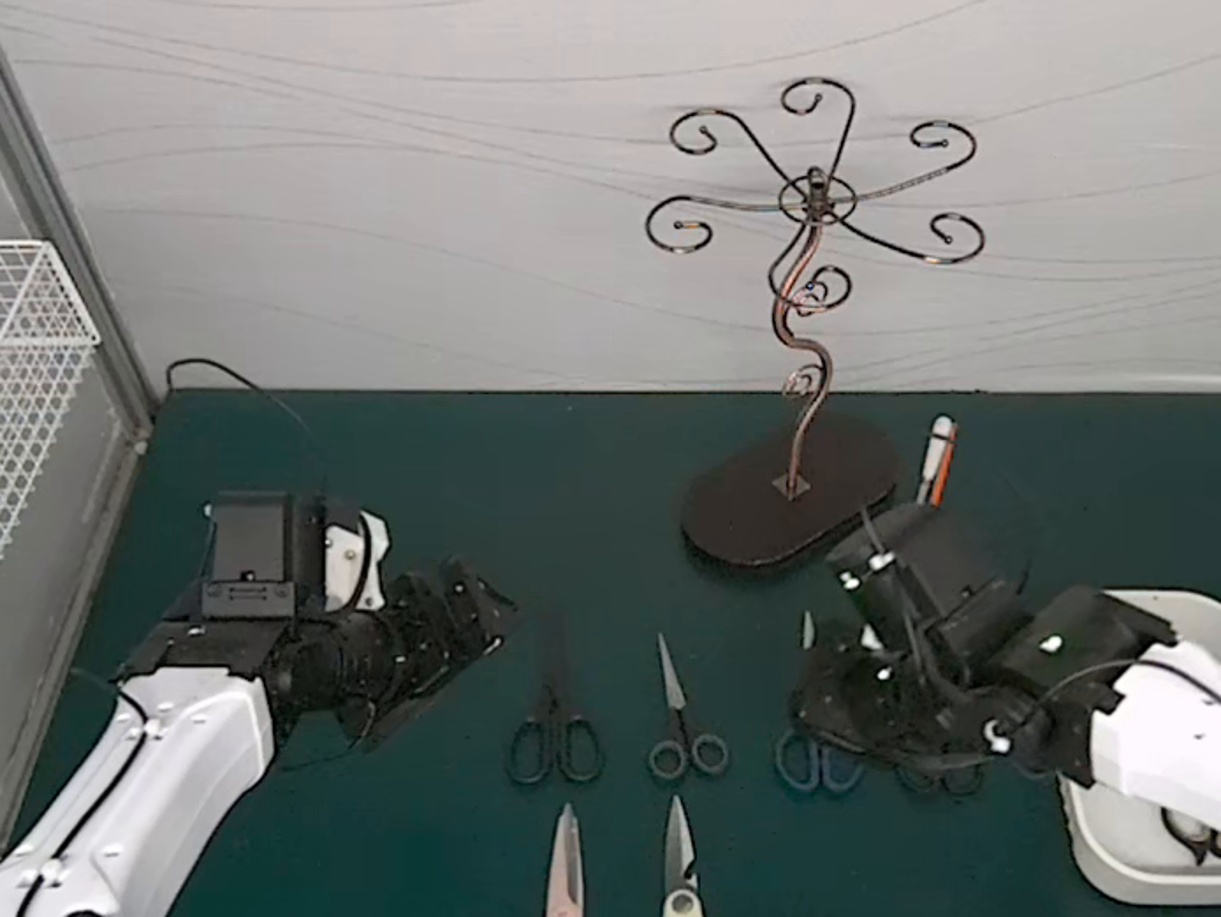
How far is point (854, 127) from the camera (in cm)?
96.4
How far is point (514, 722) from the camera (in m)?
1.004
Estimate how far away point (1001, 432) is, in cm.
121.7
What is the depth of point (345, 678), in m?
0.749
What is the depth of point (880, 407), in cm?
123.5
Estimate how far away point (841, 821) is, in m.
0.966
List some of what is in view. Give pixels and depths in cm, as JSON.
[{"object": "small black scissors", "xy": [711, 754], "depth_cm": 99.4}, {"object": "large black scissors", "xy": [560, 740], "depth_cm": 99.7}, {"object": "dark metal jewelry stand", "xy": [792, 495], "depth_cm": 114.7}]
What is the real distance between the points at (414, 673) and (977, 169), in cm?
52.9
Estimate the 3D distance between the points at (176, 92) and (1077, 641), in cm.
82.0
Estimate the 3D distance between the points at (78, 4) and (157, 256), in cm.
22.9
